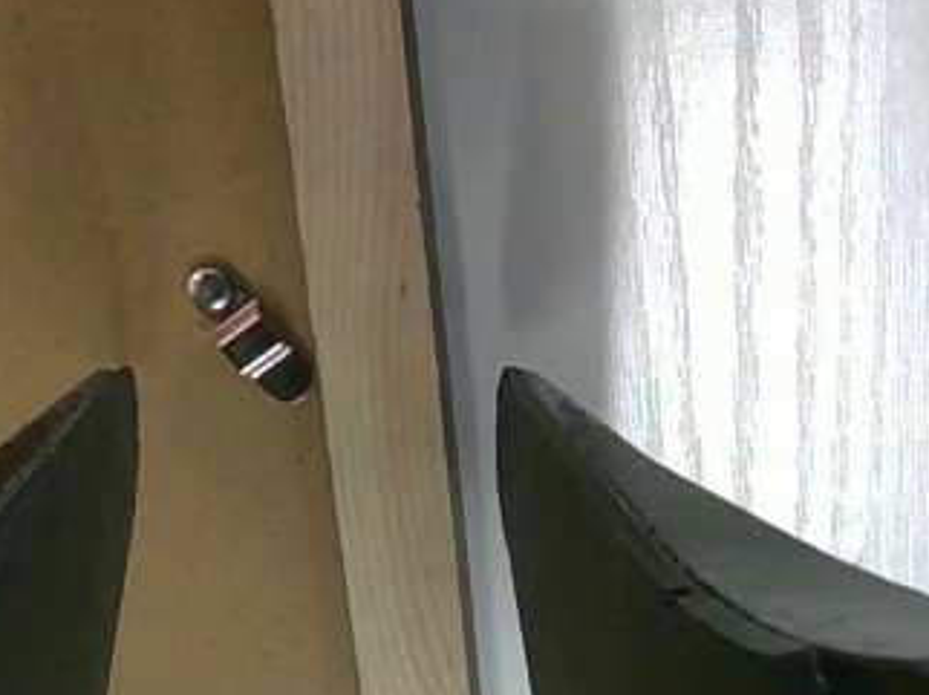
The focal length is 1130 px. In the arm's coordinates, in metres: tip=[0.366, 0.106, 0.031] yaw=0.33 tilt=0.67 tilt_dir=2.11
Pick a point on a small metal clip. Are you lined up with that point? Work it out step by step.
Small metal clip: pixel (292, 384)
Where the gripper would land if lowered vertically: (328, 367)
Offset right in the picture: about -0.005 m
Offset up in the picture: about -0.002 m
Picture right, in the arm's axes = (cos(yaw), sin(yaw)) = (cos(0.33), sin(0.33)) = (0.946, 0.324)
Picture up, in the arm's axes = (-sin(yaw), cos(yaw)) = (-0.324, 0.946)
Move = offset right * picture right + offset up * picture up = -0.005 * (0.946, 0.324) + (-0.002) * (-0.324, 0.946) = (-0.004, -0.004) m
Goal = tip + move = (0.366, 0.106) + (-0.004, -0.004) = (0.362, 0.102) m
Distance to move = sqrt((-0.004)^2 + (-0.004)^2) = 0.006 m
Lined up (within 0.02 m)? 0.006 < 0.02, so yes
